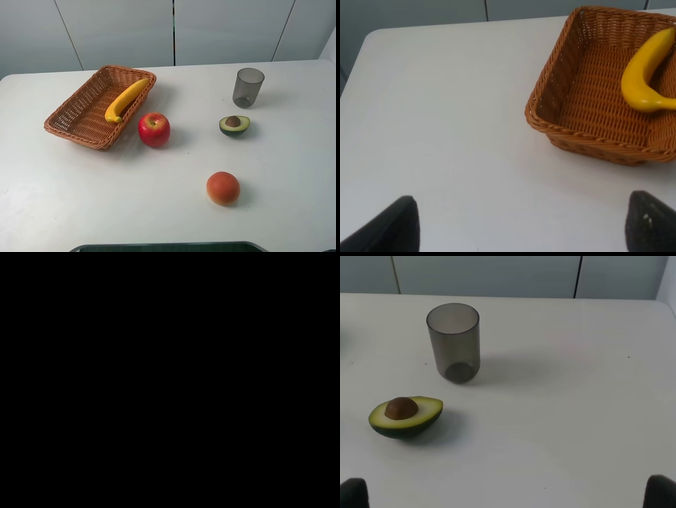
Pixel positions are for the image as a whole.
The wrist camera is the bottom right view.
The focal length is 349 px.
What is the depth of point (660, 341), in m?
0.569
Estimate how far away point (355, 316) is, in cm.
61.8
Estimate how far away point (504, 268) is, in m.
0.726
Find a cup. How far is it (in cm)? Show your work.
Position in the image: (453, 341)
Opposite edges: (452, 303), (454, 383)
Size in pixels = sqrt((454 - 452)^2 + (383 - 303)^2) = 80 px
Actual size: about 11.0 cm
Distance = focal length * actual size / size in pixels = 349 * 11.0 / 80 = 48.0 cm
